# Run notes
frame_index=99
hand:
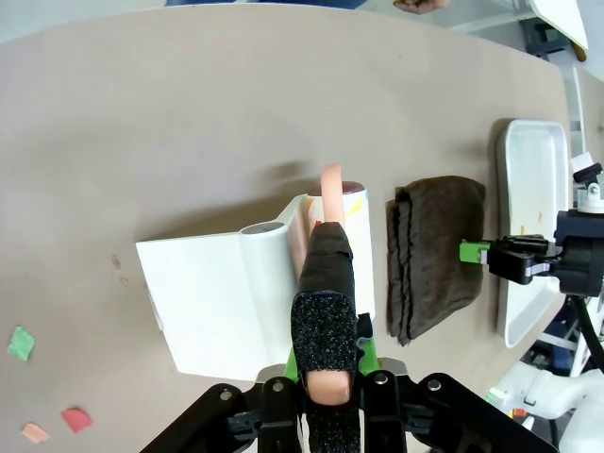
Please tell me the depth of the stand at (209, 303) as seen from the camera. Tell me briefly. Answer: Somewhere near 20.1 centimeters.
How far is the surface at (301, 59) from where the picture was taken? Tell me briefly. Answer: About 25.5 centimeters.
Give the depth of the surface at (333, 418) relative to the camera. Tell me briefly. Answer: Estimated at 9.7 centimeters.
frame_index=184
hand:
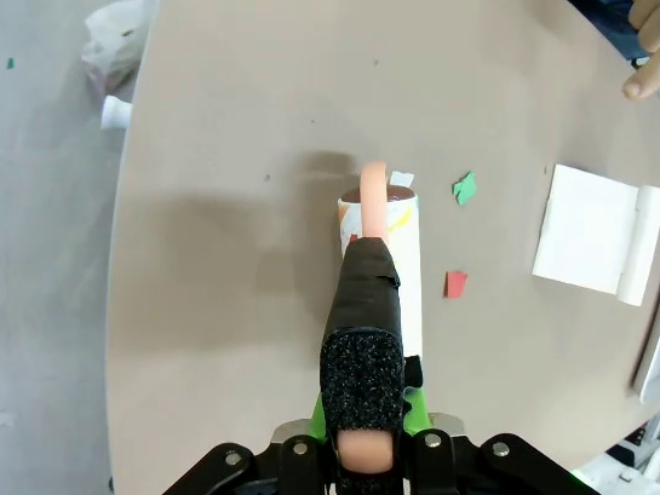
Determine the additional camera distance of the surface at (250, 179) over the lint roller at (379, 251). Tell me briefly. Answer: Roughly 7.3 centimeters farther from the camera.
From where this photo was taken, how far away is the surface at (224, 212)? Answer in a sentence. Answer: It's about 22.6 centimeters away.
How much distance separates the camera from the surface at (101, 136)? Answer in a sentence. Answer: I'd estimate 87.8 centimeters.
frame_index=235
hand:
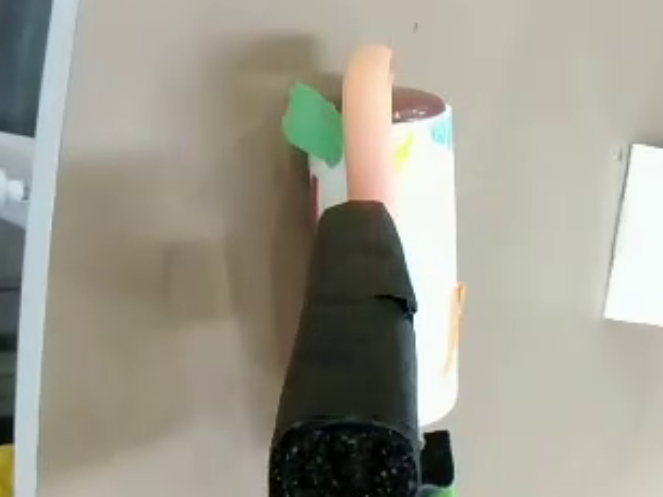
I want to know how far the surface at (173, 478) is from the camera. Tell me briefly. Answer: Somewhere near 23.5 centimeters.
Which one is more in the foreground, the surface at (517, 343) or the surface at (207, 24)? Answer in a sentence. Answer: The surface at (207, 24) is nearer.
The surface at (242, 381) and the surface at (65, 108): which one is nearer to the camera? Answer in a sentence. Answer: The surface at (65, 108) is closer.
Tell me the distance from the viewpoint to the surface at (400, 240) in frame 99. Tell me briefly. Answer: Depth: 32.6 centimeters.
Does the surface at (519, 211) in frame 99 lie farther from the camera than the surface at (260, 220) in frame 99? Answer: Yes
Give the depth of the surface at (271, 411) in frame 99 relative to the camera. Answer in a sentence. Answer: It's roughly 8.7 centimeters from the lens.
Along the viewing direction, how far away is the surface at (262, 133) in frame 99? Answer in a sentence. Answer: The surface at (262, 133) in frame 99 sits about 24.8 centimeters away.
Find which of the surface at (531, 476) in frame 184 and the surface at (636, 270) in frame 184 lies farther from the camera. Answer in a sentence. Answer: It would be the surface at (636, 270) in frame 184.
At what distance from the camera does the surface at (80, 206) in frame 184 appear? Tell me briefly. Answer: About 89.2 centimeters.
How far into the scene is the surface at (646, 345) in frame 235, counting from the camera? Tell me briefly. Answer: Maybe 50.4 centimeters.
